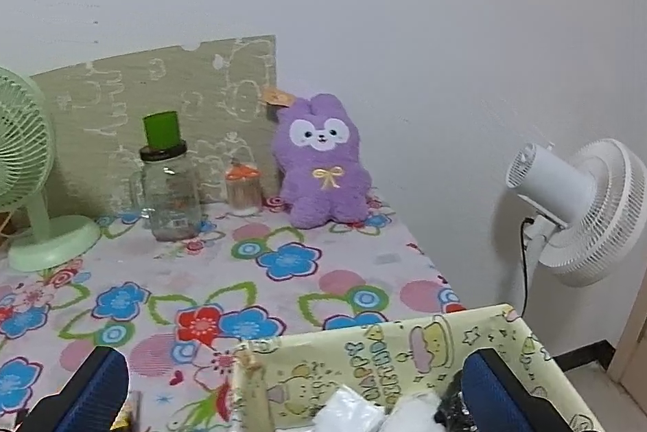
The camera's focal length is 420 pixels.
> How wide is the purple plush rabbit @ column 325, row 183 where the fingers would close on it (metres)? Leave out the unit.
0.118
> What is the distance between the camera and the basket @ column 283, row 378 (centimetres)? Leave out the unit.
27.0
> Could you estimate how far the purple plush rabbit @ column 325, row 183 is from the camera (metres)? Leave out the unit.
0.610
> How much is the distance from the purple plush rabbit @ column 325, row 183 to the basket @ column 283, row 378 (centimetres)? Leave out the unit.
38.4
